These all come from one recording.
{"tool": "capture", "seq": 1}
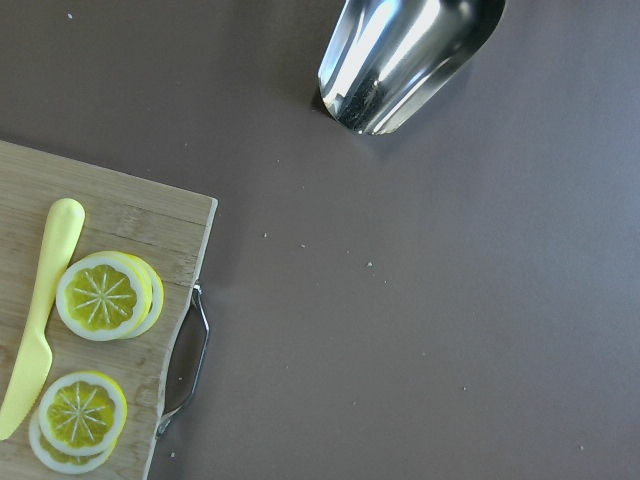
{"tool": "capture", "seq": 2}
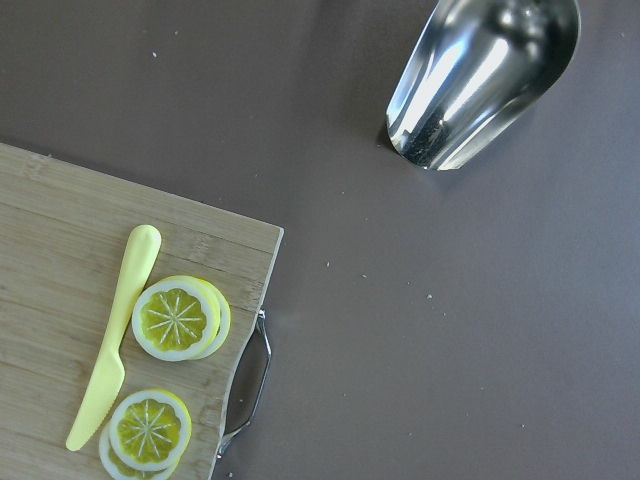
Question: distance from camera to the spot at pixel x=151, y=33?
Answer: about 34.9 centimeters

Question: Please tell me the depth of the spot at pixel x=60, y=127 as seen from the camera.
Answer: about 35.0 centimeters

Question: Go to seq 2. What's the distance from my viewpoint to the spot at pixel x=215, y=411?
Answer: about 33.6 centimeters

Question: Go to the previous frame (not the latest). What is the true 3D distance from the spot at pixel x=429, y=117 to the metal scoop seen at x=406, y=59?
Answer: about 4.7 centimeters

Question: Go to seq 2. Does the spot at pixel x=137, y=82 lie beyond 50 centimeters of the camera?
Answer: no

